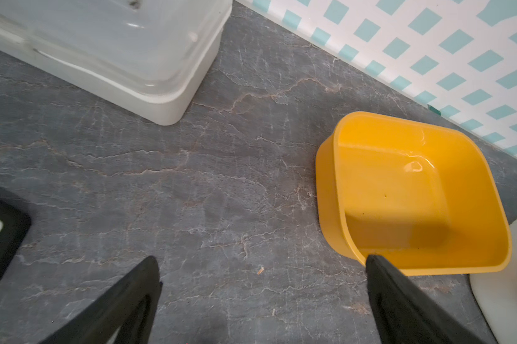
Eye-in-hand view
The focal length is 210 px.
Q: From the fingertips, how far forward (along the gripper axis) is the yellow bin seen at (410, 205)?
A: 0.182 metres forward.
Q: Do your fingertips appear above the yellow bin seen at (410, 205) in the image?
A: No.
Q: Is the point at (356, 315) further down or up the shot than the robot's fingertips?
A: The point at (356, 315) is further down in the shot.
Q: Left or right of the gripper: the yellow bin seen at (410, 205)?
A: Hmm, right.
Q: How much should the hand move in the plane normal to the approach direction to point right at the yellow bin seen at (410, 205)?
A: Move 0.225 metres right and 0.121 metres down.
